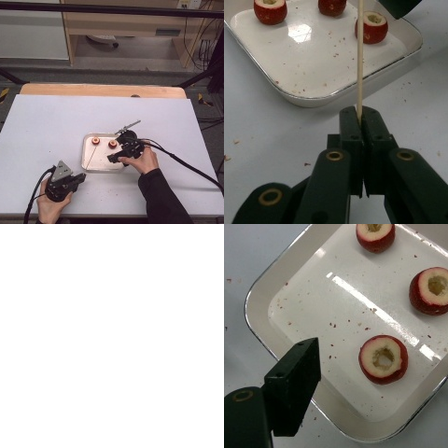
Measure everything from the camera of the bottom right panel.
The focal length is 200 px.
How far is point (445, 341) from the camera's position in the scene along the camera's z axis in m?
0.126

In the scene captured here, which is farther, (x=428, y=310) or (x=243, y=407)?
(x=428, y=310)

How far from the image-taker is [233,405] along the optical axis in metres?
0.065

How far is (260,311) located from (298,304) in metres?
0.031

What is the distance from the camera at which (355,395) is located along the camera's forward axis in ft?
0.456

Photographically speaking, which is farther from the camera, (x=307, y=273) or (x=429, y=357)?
(x=307, y=273)

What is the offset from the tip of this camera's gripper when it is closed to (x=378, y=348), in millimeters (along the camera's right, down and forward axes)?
(0, 1, 12)

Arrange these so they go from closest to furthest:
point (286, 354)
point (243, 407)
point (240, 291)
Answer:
1. point (243, 407)
2. point (286, 354)
3. point (240, 291)

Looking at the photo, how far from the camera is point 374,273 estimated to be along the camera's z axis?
6.08 inches

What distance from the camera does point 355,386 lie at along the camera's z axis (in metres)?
0.140

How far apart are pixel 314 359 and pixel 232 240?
0.187m

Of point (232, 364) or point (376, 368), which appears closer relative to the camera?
point (376, 368)

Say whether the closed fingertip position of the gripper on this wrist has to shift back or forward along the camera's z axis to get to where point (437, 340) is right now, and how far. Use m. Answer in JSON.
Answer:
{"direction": "forward", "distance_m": 0.018}

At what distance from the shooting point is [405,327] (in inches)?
5.40

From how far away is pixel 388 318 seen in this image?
142 millimetres

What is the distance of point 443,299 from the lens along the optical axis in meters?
0.114

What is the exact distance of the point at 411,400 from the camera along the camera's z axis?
0.122 metres

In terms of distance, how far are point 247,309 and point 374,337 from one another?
0.337 feet

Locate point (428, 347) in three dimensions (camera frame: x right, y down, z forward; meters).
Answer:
(0.062, 0.008, 0.129)

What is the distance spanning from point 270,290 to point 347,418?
11.9 centimetres

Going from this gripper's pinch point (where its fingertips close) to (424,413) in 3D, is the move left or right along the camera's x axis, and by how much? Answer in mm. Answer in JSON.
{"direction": "right", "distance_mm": 31}

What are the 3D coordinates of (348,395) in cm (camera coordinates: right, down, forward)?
(0.9, 4.1, 14.1)

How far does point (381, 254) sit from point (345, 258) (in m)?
0.029

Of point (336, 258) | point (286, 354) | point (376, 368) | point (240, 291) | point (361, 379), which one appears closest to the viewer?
point (286, 354)

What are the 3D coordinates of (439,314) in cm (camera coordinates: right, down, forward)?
(6.7, -1.4, 12.2)

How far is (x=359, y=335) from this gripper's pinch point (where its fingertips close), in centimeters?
3.9
